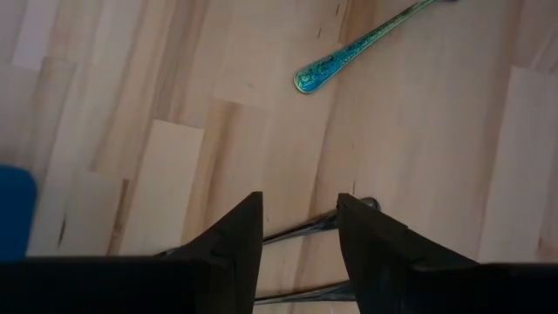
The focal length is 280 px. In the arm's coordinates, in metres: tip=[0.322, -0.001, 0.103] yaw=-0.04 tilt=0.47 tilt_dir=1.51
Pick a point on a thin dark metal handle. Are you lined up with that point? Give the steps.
Thin dark metal handle: at (323, 223)
Going straight down, the gripper lands at: (292, 202)
Offset right in the image ≈ 0.024 m
Offset up in the image ≈ -0.017 m
Image right, in the arm's axes = (cos(yaw), sin(yaw)) = (cos(-0.04), sin(-0.04)) = (0.999, -0.040)
Image up, in the arm's axes = (-sin(yaw), cos(yaw)) = (0.040, 0.999)
Move = offset right × image right + offset up × image up = 0.024 × (0.999, -0.040) + (-0.017) × (0.040, 0.999) = (0.023, -0.018) m
New position = tip + move = (0.322, -0.001) + (0.023, -0.018) = (0.345, -0.019) m
Length of the move = √(0.023² + (-0.018)²) = 0.029 m
Lined up (within 0.02 m)? 0.029 ≥ 0.02, so no
